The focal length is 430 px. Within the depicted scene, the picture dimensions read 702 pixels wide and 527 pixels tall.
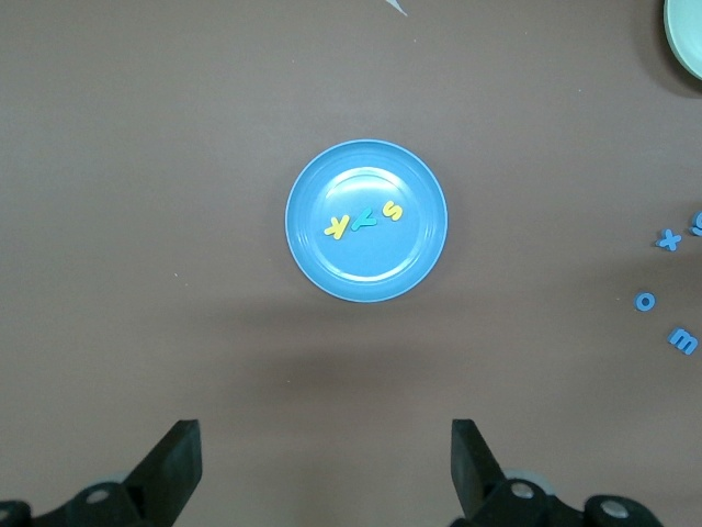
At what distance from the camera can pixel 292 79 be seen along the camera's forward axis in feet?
1.689

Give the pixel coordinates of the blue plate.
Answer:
(368, 220)

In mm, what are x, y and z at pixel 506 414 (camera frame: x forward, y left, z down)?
(584, -209, 202)

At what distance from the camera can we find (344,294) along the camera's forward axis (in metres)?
0.532

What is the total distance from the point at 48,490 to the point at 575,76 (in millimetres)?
882

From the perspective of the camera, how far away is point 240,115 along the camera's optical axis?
51.8 centimetres

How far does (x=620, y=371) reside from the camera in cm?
58.1

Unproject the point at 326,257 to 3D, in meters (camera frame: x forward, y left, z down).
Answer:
(0.536, 0.035, -0.014)

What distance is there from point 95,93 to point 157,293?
253mm

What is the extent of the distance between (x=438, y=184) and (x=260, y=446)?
1.370 ft

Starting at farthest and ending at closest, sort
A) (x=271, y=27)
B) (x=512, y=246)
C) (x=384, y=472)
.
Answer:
1. (x=384, y=472)
2. (x=512, y=246)
3. (x=271, y=27)

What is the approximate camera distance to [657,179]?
0.547 m

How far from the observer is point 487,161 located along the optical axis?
1.761ft

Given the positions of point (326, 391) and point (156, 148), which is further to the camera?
point (326, 391)

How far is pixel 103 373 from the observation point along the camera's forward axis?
21.93 inches

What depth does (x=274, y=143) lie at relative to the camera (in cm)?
52.4

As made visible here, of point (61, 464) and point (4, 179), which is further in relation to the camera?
point (61, 464)

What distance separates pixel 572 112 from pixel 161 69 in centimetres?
50.9
